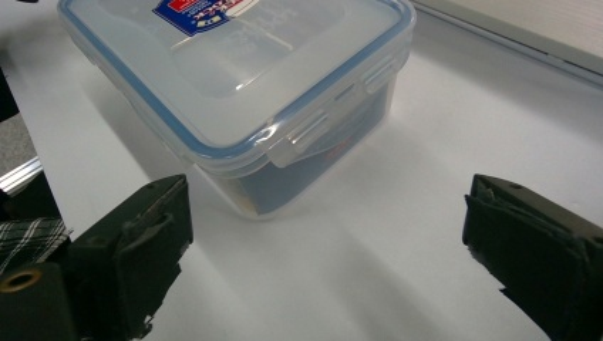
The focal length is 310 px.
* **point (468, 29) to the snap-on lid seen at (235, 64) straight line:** 0.19 meters.
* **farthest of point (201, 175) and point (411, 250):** Point (201, 175).
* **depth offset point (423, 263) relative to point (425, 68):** -0.07 meters.
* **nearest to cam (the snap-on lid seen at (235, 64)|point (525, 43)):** The snap-on lid seen at (235, 64).
